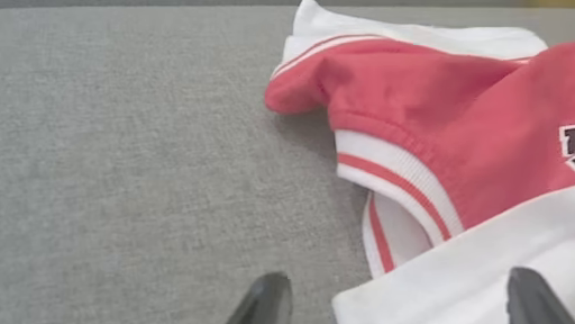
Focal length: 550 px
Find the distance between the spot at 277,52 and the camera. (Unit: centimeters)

28.5

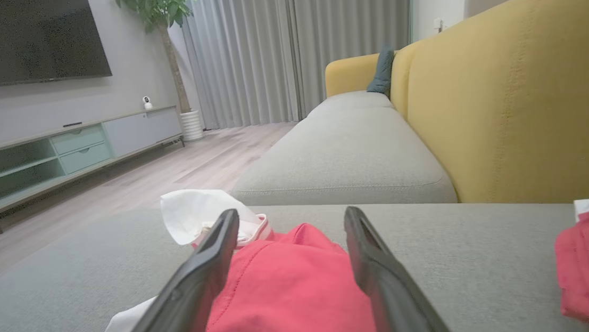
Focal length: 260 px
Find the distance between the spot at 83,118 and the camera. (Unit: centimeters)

240.7

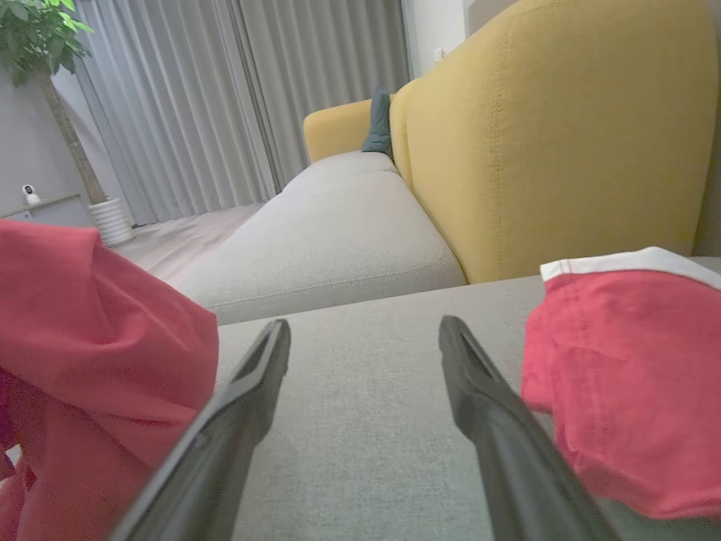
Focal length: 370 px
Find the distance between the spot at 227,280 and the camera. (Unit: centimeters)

66.6

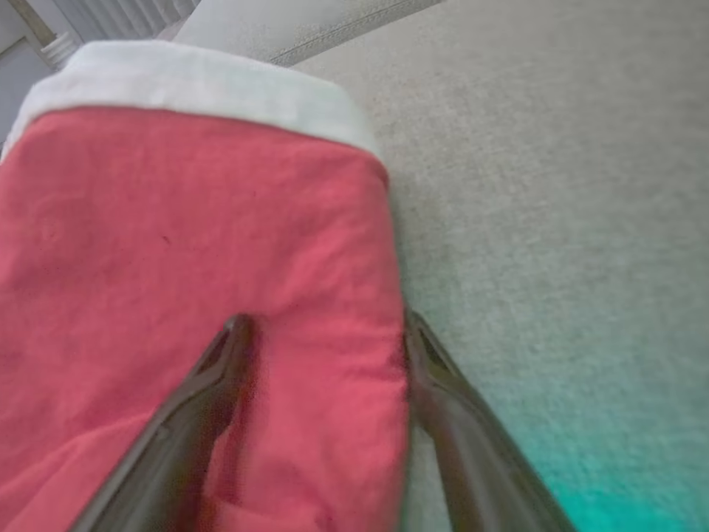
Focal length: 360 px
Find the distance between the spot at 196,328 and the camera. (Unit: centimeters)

9.7

